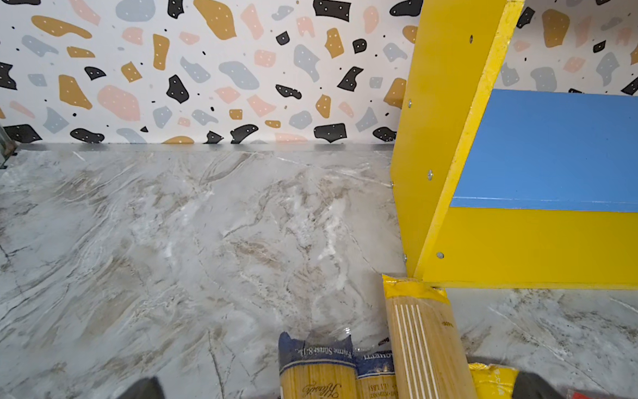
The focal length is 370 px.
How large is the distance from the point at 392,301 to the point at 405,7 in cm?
38.1

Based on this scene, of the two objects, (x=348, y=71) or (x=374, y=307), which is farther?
(x=348, y=71)

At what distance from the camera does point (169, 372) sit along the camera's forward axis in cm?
37.5

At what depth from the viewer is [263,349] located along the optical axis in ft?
1.28

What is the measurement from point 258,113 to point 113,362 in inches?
15.04

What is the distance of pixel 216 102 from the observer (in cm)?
59.5

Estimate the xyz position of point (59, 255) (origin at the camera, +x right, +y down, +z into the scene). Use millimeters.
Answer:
(-313, 62, 465)

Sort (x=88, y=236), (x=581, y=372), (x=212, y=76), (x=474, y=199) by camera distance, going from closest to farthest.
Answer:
1. (x=474, y=199)
2. (x=581, y=372)
3. (x=88, y=236)
4. (x=212, y=76)

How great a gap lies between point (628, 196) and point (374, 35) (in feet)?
1.22

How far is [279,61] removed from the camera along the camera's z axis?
555mm

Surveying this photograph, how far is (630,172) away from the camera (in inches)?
14.54

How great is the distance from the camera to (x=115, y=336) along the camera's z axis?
398 mm

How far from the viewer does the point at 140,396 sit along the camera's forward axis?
8.9 cm

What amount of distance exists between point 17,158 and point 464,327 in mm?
666

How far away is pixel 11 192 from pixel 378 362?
536 millimetres

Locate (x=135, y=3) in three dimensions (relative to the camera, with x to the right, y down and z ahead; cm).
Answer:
(-23.9, -24.0, 49.2)

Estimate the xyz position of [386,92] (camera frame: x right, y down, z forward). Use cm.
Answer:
(11.4, -16.5, 59.8)

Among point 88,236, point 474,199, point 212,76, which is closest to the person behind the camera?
point 474,199

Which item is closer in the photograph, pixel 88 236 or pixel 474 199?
pixel 474 199

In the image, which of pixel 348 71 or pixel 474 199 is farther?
pixel 348 71

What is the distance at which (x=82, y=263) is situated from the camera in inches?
18.01

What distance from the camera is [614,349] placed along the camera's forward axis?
1.279 ft

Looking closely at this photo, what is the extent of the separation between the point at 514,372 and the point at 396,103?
0.41 m
